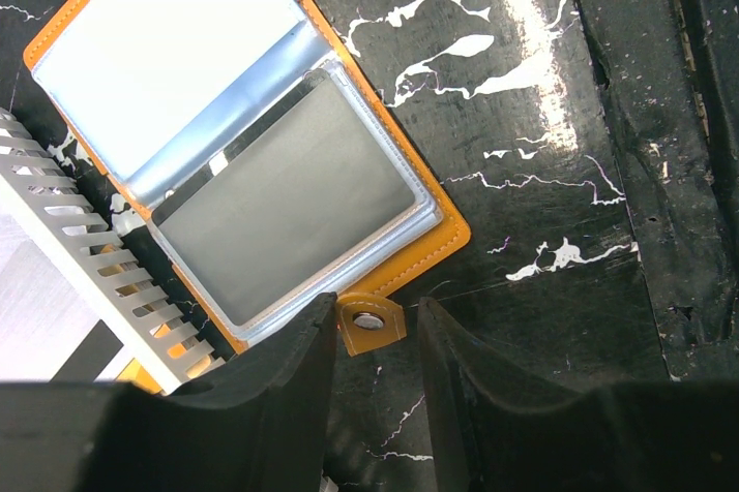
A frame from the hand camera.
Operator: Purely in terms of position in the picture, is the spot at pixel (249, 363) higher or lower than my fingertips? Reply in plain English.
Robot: In the picture, the spot at pixel (249, 363) appears lower than the fingertips.
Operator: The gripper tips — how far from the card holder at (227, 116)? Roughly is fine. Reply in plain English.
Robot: The distance separating the card holder at (227, 116) from the fingertips is 0.08 m.
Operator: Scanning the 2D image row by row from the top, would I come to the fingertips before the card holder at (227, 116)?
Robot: No.
